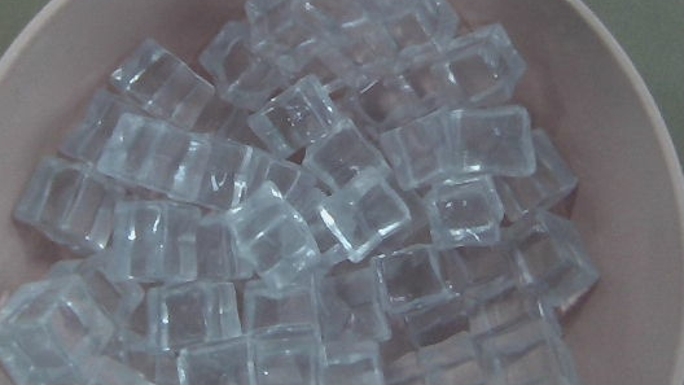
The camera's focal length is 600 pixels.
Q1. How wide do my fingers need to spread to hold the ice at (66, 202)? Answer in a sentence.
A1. That'd be about 1.0 in.

